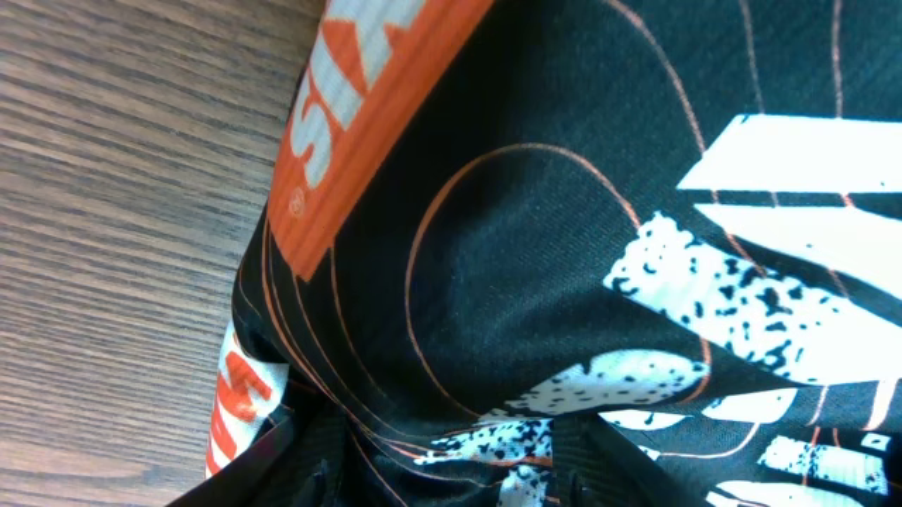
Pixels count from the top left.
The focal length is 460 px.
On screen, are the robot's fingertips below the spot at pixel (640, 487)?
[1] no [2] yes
1

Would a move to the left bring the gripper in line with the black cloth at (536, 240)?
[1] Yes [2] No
2

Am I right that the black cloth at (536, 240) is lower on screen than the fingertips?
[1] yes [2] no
2

